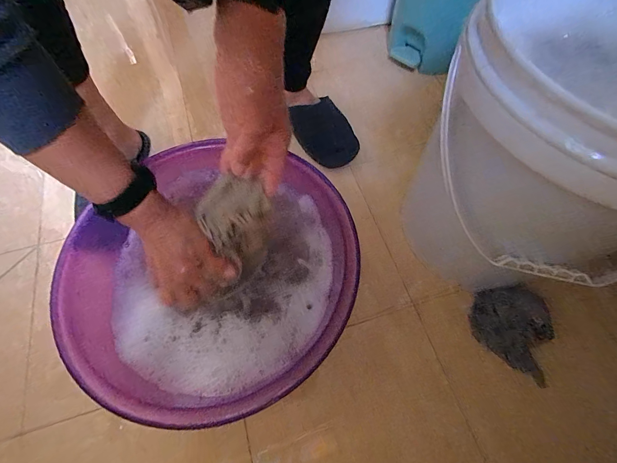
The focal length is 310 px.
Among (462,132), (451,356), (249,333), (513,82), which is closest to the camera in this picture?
(513,82)

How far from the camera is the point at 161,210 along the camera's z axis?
35.5 cm

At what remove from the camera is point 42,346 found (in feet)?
1.52

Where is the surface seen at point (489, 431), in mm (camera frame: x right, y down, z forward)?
(250, 276, 423)

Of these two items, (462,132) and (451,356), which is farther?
(451,356)

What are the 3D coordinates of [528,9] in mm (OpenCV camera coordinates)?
(253, -256, 353)

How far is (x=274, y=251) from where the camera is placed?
46.8 cm

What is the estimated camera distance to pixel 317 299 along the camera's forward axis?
43.9 cm

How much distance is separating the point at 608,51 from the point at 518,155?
21.0 centimetres

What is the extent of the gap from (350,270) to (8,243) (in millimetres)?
609

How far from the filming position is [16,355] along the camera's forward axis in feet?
1.51

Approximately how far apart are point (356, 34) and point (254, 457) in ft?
3.04

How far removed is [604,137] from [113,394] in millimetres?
483

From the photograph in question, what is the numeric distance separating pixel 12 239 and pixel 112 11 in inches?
44.67

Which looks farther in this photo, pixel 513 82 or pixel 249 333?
pixel 249 333

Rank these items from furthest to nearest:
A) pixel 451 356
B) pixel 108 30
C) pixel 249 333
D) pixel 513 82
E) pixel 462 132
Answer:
1. pixel 108 30
2. pixel 451 356
3. pixel 249 333
4. pixel 462 132
5. pixel 513 82

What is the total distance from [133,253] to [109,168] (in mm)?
195

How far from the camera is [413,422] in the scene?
16.81 inches

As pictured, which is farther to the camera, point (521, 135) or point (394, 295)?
point (394, 295)

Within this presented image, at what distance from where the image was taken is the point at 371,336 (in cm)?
47.9

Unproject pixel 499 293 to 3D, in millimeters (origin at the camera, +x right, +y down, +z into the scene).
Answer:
(297, 96, 477)

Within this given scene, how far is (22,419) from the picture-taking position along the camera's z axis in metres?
0.43

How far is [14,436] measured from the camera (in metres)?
0.42
